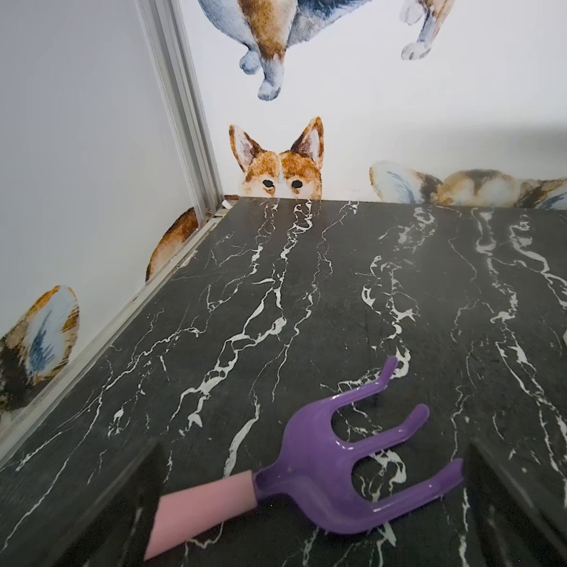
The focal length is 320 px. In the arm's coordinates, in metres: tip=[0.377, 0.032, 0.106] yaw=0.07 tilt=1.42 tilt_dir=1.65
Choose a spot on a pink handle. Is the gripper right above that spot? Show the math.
Pink handle: pixel (194, 509)
Going straight down, the gripper lands at: (326, 566)
Gap right in the picture: about -0.066 m
Gap up in the picture: about 0.019 m
Picture right, in the arm's axes = (cos(yaw), sin(yaw)) = (cos(0.07), sin(0.07)) = (0.998, 0.070)
Picture up, in the arm's axes = (-sin(yaw), cos(yaw)) = (-0.070, 0.998)
Move = gap right * picture right + gap up * picture up = -0.066 * (0.998, 0.070) + 0.019 * (-0.070, 0.998) = (-0.067, 0.014) m
Target = tip + move = (0.377, 0.032) + (-0.067, 0.014) = (0.310, 0.046) m
Distance to move = sqrt((-0.067)^2 + 0.014^2) = 0.068 m
Lined up (within 0.02 m)? 0.068 >= 0.02, so no
